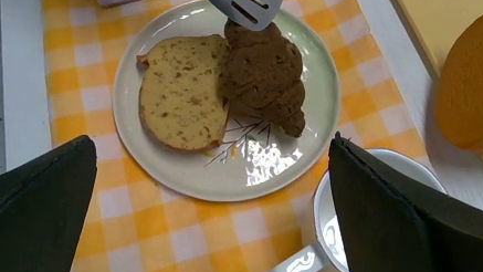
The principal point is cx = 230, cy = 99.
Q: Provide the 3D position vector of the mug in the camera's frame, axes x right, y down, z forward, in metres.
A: 0.053, 0.090, 0.248
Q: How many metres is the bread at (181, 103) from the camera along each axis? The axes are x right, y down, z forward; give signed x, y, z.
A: -0.042, 0.003, 0.373
